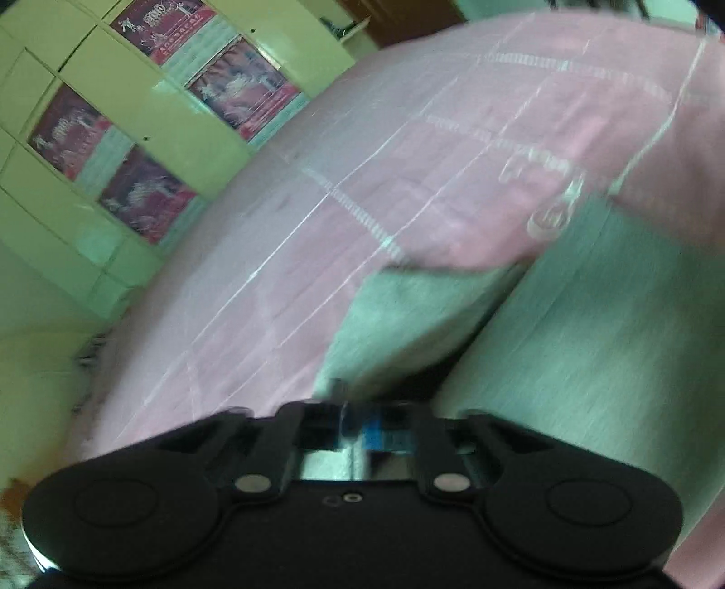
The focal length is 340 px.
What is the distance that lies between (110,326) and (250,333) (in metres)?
1.30

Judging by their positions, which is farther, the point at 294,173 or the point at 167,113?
the point at 167,113

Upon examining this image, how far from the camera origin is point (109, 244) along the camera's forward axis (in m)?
1.47

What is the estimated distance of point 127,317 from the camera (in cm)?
118.0

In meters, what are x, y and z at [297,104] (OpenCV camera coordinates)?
(-0.322, -1.071, 1.509)

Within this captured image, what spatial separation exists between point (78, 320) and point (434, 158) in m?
2.03

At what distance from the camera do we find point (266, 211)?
0.56m

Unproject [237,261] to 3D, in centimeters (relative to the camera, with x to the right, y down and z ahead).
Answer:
(-20.2, -7.6, 52.5)

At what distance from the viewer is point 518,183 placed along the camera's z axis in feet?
0.77

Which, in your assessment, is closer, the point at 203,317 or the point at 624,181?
the point at 624,181

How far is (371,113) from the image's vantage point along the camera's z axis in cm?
51.5

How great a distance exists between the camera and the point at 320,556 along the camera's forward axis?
0.04 m

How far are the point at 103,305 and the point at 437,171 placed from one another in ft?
6.91

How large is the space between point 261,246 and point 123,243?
5.143 feet

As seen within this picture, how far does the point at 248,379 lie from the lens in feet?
1.08

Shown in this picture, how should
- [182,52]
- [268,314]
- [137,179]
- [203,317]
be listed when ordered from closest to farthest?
[268,314], [203,317], [182,52], [137,179]

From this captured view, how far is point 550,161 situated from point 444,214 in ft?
0.34

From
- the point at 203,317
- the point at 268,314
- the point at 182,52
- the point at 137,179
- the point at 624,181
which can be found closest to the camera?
the point at 624,181

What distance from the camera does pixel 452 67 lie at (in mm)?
425

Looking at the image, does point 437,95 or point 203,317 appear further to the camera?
point 203,317

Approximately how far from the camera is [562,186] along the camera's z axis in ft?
0.67

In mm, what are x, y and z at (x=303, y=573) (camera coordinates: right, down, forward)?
(-8, 38, 36)

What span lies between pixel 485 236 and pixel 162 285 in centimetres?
99.3
